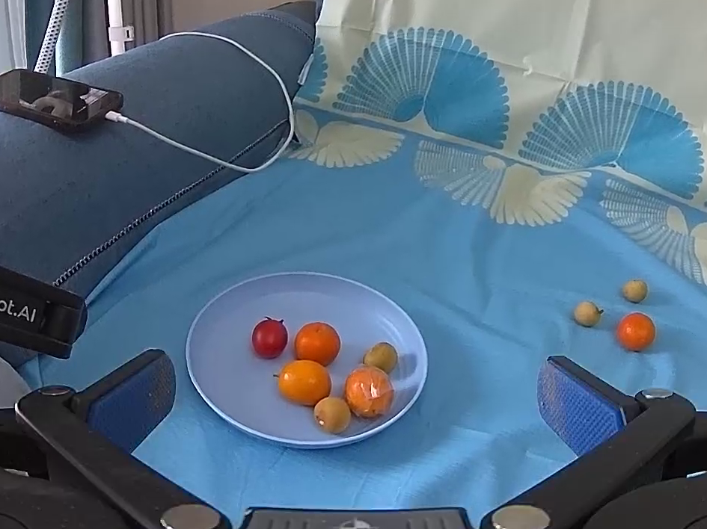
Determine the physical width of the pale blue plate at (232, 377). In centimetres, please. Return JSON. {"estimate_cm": 19.3}
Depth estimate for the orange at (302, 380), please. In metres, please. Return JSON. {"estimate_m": 0.409}
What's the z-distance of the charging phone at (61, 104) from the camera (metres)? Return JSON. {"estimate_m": 0.475}
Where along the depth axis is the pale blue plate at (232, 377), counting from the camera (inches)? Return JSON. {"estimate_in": 17.0}
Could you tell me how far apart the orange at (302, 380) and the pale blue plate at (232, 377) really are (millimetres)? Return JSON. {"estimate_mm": 64}
